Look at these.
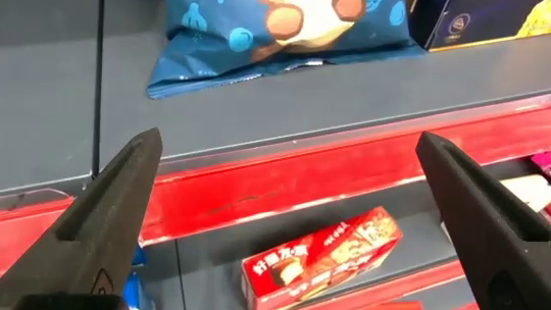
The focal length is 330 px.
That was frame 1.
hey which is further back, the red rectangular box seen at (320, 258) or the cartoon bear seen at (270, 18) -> the red rectangular box
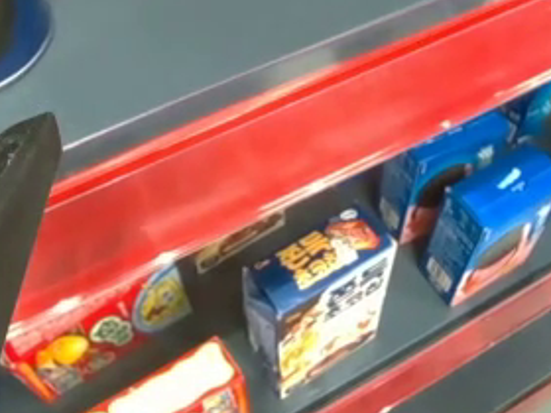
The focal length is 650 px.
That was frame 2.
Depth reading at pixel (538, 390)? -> approx. 79.7 cm
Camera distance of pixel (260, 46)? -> approx. 22.3 cm
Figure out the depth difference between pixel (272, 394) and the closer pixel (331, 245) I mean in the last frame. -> approx. 8.9 cm
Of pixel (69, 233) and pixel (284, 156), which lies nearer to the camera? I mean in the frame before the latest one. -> pixel (69, 233)
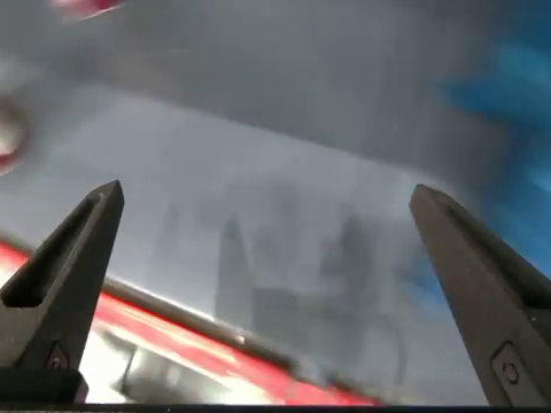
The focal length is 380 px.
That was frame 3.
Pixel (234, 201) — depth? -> approx. 25.6 cm
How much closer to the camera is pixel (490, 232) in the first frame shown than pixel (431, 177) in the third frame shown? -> 17.9 cm
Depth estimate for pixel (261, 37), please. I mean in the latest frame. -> approx. 32.5 cm
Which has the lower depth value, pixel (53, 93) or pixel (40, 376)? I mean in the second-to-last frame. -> pixel (53, 93)
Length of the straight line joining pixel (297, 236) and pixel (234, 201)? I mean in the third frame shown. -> approx. 5.0 cm
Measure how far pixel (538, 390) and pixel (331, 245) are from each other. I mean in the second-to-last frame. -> approx. 46.9 cm
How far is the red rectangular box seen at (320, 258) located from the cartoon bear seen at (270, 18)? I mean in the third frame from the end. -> approx. 36.8 cm
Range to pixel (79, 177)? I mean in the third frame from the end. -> approx. 17.4 cm
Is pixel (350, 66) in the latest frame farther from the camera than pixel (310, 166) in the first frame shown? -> yes
